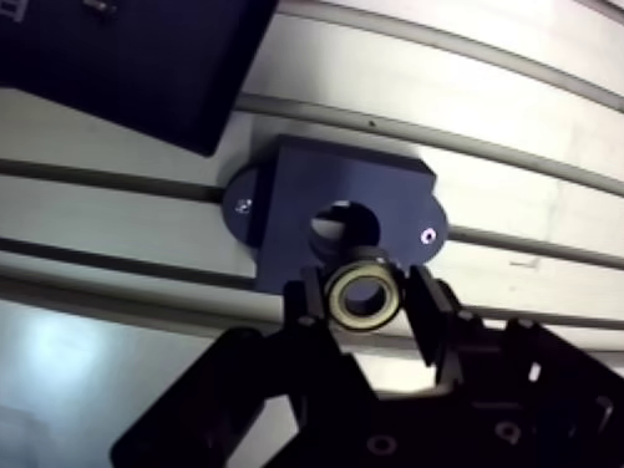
[request] What is the depth value of the round bore at (344, 224)?
A) 99.6 cm
B) 49.8 cm
C) 24.9 cm
[reply] C) 24.9 cm
[request] How far does the dark blue housing at (304, 199) lie from the point of view of this shot?
A) 46.7 cm
B) 21.9 cm
C) 99.8 cm
[reply] B) 21.9 cm
[request] What's the spatial distance between the dark blue housing at (304, 199) and the spot at (539, 320)?
A) 19.3 cm
B) 9.3 cm
C) 6.5 cm
D) 13.4 cm
[reply] A) 19.3 cm
